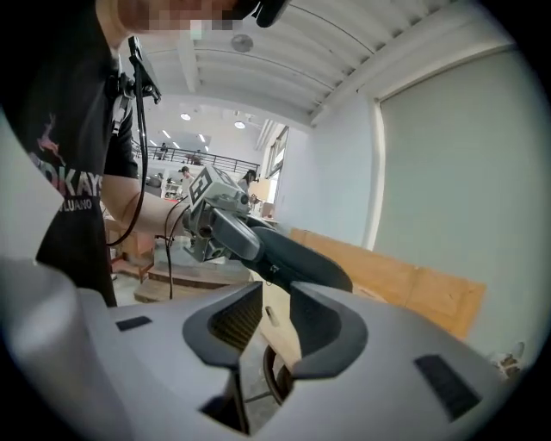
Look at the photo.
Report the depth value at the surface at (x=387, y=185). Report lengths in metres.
0.89 metres
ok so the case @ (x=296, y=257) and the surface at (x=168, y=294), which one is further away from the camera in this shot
the surface at (x=168, y=294)
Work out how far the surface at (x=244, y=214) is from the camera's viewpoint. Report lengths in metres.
0.23 metres
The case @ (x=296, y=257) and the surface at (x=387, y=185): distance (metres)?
1.24 metres
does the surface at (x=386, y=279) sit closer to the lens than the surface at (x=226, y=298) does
nope
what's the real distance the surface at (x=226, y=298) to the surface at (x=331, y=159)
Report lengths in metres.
1.76 metres
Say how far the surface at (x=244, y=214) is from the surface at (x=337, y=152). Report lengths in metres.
1.59 metres
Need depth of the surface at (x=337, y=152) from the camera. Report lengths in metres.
1.37 metres
